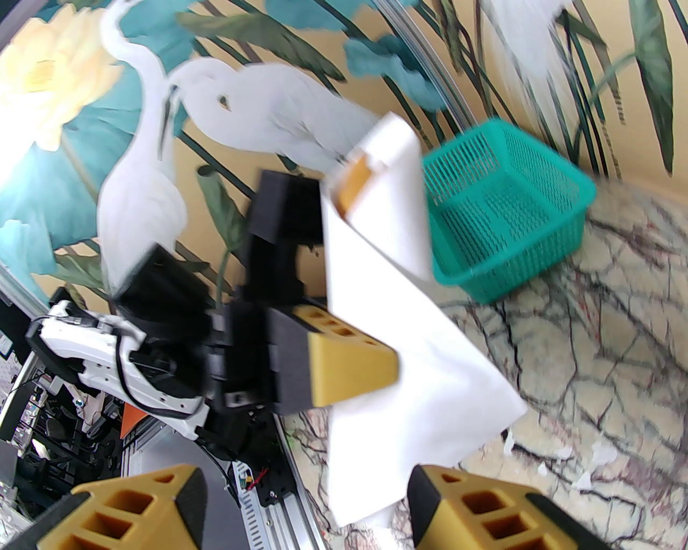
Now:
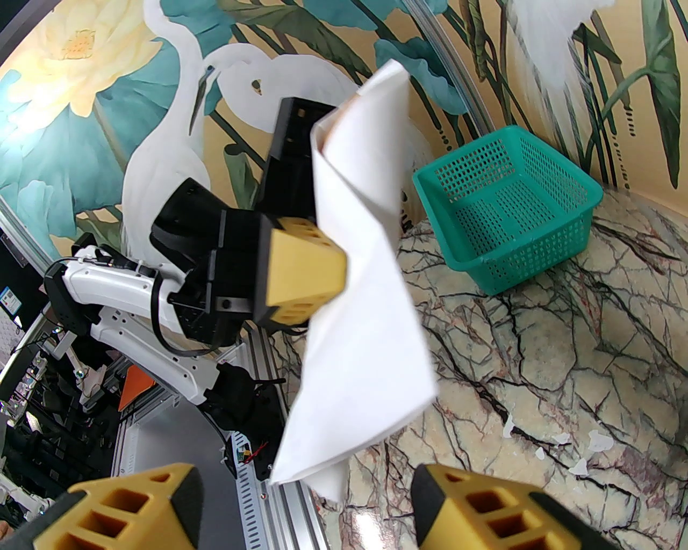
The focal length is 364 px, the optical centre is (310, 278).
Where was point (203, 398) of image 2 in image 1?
[195, 435]
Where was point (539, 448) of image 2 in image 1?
[541, 464]
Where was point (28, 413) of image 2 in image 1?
[34, 441]
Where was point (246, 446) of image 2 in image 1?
[247, 472]
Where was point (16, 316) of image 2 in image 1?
[9, 353]
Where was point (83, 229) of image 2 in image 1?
[63, 265]
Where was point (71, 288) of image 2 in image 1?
[50, 345]
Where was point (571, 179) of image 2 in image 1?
[561, 174]
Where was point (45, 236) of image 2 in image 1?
[27, 274]
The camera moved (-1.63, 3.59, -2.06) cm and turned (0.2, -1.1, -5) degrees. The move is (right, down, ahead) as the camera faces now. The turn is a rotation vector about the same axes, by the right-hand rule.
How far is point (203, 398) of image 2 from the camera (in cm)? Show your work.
Match in image 1: (195, 435)
Lens distortion: too large to triangulate
Depth by eye ≈ 47.7 cm
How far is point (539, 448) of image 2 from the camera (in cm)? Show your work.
Match in image 1: (541, 464)
Lens distortion: too large to triangulate
Depth by eye ≈ 29.5 cm
